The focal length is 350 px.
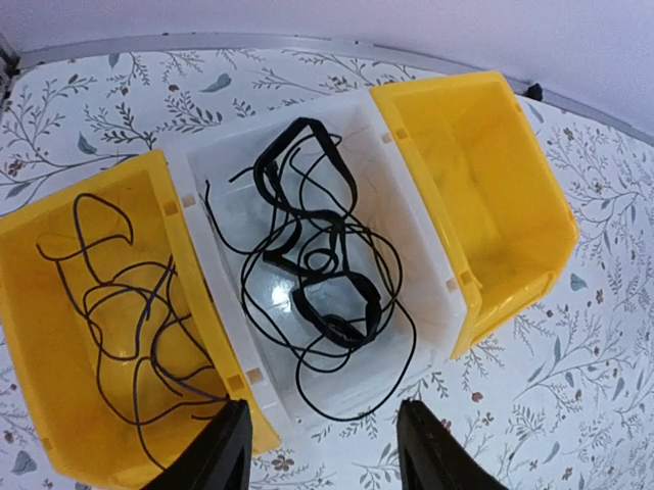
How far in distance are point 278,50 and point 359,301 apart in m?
0.224

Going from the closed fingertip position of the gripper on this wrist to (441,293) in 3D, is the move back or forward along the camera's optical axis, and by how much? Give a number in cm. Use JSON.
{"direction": "forward", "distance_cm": 8.5}

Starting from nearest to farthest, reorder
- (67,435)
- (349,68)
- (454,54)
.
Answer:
(67,435)
(349,68)
(454,54)

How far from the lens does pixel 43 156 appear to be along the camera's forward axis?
0.713 ft

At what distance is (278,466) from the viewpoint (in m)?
0.212

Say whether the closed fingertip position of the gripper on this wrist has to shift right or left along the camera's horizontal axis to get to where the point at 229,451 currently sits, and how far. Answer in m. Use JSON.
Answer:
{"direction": "left", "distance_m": 0.024}

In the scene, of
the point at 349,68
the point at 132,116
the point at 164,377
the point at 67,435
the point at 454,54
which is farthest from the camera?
the point at 454,54

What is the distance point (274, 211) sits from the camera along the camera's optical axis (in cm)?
23.9

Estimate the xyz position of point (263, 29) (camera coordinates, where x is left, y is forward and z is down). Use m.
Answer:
(0.058, 0.291, -0.204)

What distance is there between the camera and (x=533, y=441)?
25.3 cm

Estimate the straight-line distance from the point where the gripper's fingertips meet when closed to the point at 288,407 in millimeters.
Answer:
100

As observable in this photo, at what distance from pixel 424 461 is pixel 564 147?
0.397 metres

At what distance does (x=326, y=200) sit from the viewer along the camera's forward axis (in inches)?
9.92

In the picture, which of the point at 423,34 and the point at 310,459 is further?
the point at 423,34

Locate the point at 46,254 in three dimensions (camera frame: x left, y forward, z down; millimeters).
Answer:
(173, 170, 9)

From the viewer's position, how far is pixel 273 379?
0.172m

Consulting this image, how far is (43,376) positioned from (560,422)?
0.425 meters

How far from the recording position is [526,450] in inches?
9.84

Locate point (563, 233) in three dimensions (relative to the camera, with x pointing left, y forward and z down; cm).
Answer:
(-17.6, 21.5, -0.5)

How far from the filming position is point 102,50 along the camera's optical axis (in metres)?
0.257

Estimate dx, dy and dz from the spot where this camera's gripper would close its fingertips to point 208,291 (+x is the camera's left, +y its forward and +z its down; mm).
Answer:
(54, 61, -28)

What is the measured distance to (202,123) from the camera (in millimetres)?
249

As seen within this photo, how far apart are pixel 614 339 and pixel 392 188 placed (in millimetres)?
350

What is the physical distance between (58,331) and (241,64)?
0.247 meters

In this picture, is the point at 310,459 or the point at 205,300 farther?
the point at 310,459

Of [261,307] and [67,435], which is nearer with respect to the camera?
[67,435]

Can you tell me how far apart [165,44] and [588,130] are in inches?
19.80
